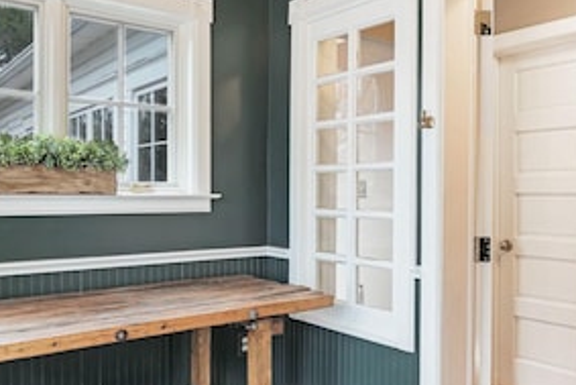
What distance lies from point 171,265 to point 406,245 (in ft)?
3.87

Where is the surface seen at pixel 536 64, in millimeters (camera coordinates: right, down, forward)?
(1471, -754, 3444)

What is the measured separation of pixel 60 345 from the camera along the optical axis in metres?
1.75

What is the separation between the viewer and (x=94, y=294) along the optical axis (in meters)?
2.45

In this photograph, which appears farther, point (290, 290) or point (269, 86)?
point (269, 86)

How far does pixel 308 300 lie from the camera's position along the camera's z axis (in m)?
2.44

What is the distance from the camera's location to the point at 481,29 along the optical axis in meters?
2.47

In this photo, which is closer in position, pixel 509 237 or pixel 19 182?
pixel 19 182

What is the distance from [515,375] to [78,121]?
2.95 metres

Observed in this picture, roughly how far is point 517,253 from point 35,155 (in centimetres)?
279

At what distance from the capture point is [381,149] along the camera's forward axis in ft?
8.55

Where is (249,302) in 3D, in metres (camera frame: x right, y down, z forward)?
(-0.16, 0.45, 2.28)

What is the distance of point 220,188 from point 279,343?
905mm

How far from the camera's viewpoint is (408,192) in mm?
2398

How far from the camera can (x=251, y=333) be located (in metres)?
2.32

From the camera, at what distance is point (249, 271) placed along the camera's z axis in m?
3.15

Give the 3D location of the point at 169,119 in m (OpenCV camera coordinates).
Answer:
(-0.61, -0.37, 2.94)

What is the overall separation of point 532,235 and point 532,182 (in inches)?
12.6

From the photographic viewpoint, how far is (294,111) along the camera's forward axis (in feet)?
9.81

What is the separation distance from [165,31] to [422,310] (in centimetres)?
187

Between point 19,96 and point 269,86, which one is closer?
point 19,96
